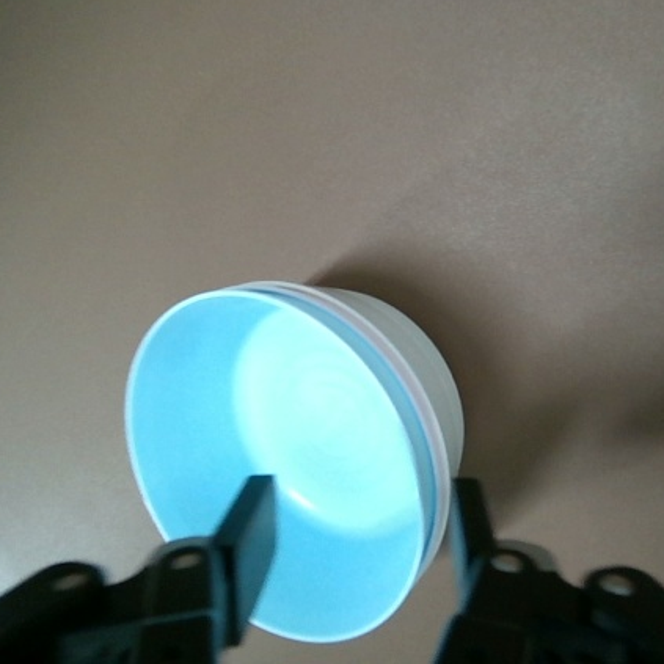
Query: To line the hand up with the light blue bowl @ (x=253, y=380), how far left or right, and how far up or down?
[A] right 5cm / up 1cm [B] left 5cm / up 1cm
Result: [B]
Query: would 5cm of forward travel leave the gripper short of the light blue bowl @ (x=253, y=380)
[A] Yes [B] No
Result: [A]
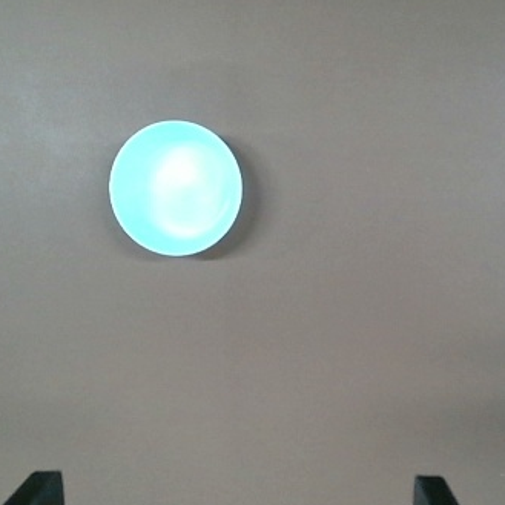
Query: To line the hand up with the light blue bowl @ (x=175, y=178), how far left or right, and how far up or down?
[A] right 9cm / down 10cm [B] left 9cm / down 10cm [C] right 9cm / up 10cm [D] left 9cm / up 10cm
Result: [D]
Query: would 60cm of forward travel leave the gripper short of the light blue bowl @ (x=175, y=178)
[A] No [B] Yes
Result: [A]
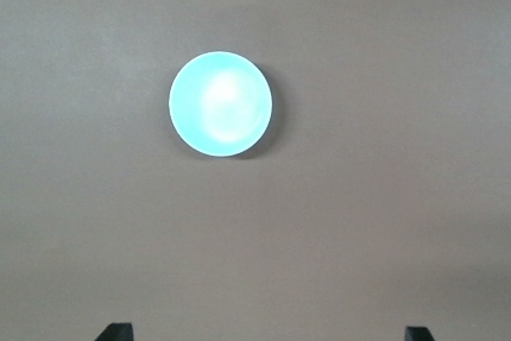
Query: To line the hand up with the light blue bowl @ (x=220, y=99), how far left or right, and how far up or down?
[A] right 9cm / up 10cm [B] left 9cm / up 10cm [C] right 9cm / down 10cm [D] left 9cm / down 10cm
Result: [B]
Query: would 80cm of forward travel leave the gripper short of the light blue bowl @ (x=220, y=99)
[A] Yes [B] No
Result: [B]
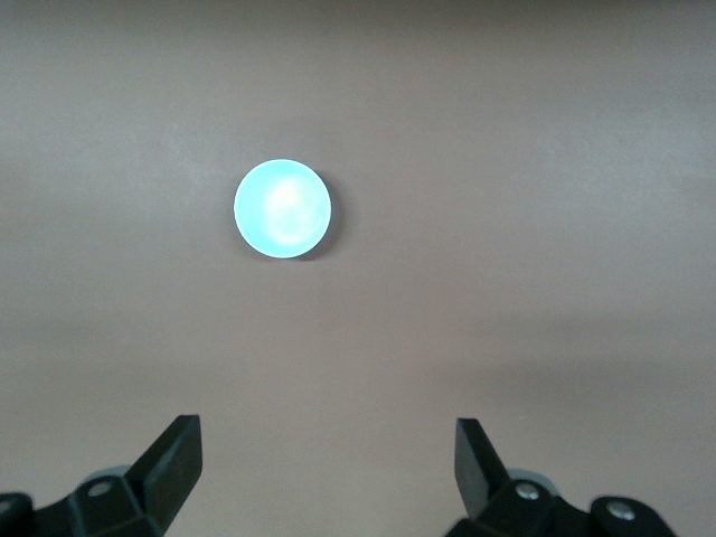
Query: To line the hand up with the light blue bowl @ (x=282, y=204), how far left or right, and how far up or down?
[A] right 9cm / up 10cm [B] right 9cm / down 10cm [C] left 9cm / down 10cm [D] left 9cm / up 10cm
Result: [D]
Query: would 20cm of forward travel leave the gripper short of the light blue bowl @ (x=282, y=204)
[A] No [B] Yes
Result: [B]
